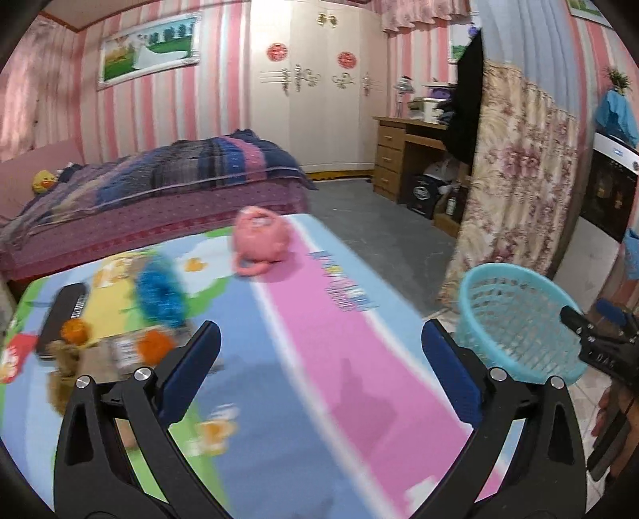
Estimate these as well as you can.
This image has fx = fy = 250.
Prompt: Quick sanity check: the colourful bench at x=304, y=359 more than 500 millimetres out from the camera?
A: Yes
B: No
Response: B: No

Prompt: If you stretched a string from the blue basket at x=515, y=323 straight to the surface at x=276, y=148, how long would it be?
A: 1214 millimetres
B: 2289 millimetres
Response: A: 1214 millimetres

Prompt: Under 600 millimetres from the camera, the surface at x=476, y=95?
A: No
B: Yes
Response: A: No

Prompt: What distance is the blue basket at x=515, y=323 from the camera at?
A: 350 millimetres
B: 1927 millimetres
C: 1091 millimetres
D: 618 millimetres
Response: A: 350 millimetres

Prompt: Assess if the pink piggy bank at x=260, y=236 is at a larger distance from the camera than the surface at x=289, y=450.
A: No
B: Yes
Response: B: Yes

Prompt: Tell me how far into the scene the surface at x=276, y=148 sits, measured from the camera.
A: 2056 millimetres
B: 1167 millimetres
Response: B: 1167 millimetres

Prompt: If I'm looking through this camera, how far away is the surface at x=363, y=169?
A: 5403 millimetres
B: 3851 millimetres
C: 1956 millimetres
D: 2745 millimetres
Response: D: 2745 millimetres

Prompt: checking depth order, the surface at x=483, y=370 or the surface at x=334, y=92 nearer the camera?
A: the surface at x=334, y=92
B: the surface at x=483, y=370
Response: B: the surface at x=483, y=370

